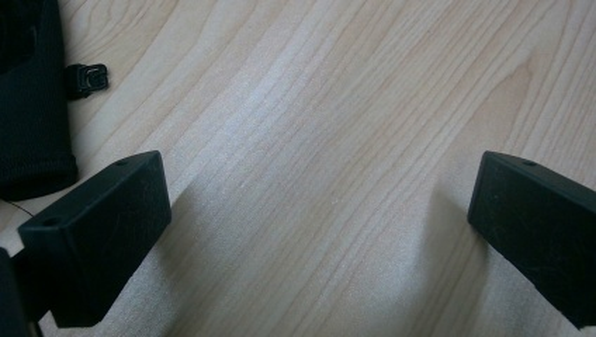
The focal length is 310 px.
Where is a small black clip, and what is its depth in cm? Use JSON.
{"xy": [87, 77], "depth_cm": 11.1}
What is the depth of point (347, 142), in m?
0.105
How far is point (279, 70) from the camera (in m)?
0.117
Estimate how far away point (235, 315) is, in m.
0.084
